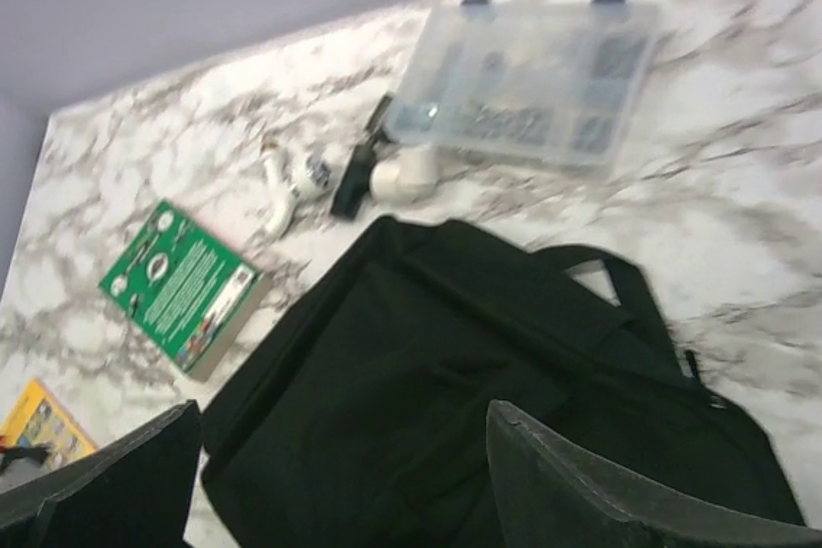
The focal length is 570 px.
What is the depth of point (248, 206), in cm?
62.6
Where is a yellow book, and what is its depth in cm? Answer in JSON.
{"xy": [38, 421], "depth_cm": 68.7}
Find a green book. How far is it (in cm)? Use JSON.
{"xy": [177, 281], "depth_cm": 61.5}
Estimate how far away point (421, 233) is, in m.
0.459
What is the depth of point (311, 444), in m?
0.422
